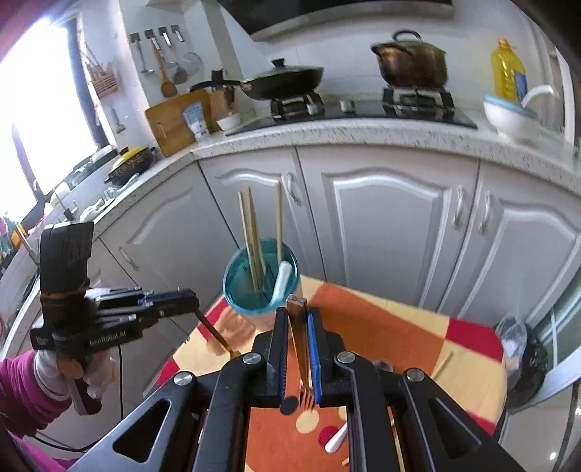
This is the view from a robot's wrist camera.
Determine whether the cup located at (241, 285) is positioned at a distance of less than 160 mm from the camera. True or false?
false
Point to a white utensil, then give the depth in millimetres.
(335, 439), 231 mm
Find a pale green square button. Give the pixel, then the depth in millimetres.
not visible
